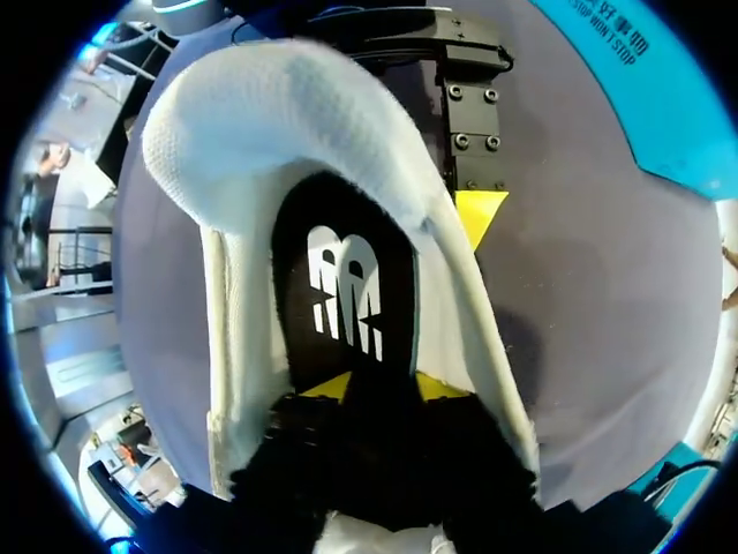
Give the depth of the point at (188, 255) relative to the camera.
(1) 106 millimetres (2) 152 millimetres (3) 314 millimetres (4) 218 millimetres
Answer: 2
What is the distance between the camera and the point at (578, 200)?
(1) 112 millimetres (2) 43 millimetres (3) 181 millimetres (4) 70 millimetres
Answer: 1
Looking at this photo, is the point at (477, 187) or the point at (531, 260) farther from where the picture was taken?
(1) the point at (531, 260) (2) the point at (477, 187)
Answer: 1
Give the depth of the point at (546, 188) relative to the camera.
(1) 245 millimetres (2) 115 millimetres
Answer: 2
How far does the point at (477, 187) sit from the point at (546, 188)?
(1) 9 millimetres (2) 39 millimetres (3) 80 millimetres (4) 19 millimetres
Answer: 3
